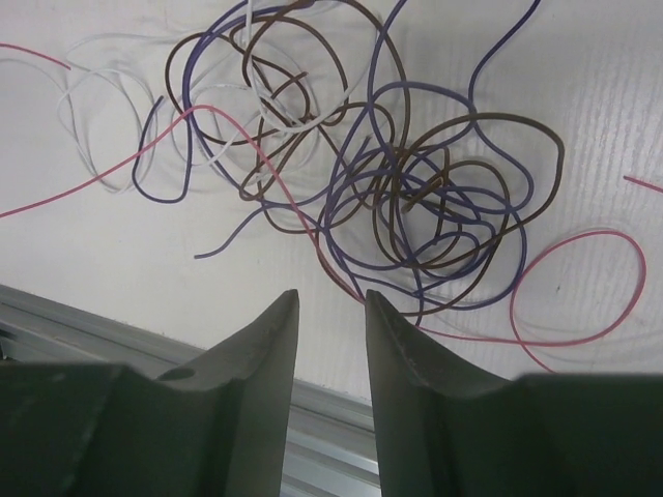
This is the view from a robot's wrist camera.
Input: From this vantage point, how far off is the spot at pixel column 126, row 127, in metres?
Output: 0.248 m
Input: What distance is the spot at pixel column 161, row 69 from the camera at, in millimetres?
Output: 226 mm
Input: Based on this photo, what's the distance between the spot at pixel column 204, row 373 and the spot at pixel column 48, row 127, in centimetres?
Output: 28.9 cm
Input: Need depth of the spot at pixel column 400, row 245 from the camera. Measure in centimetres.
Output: 19.6 cm
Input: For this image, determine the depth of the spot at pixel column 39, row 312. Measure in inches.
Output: 13.7 in
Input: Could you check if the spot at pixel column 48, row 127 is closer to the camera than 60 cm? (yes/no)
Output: yes
